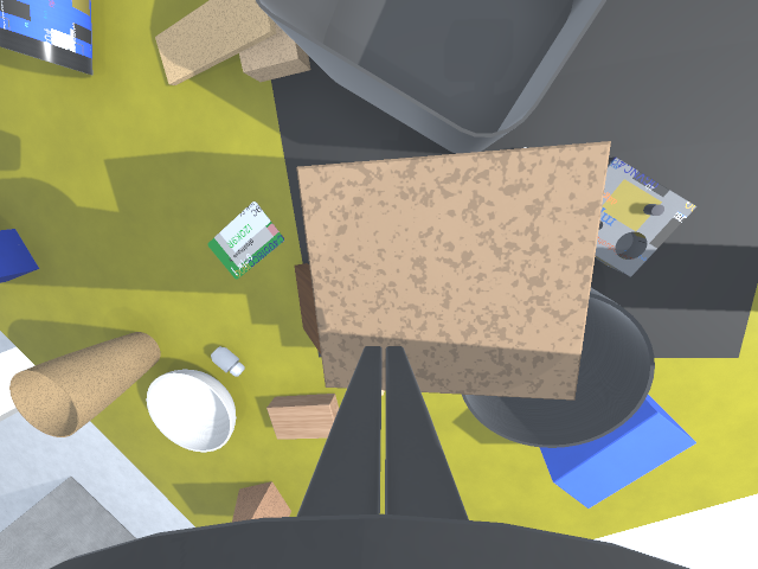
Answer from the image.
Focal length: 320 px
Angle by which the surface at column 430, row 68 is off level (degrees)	0°
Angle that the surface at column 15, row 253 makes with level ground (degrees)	90°
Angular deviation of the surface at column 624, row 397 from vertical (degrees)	0°
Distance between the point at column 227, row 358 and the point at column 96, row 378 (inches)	5.2 inches
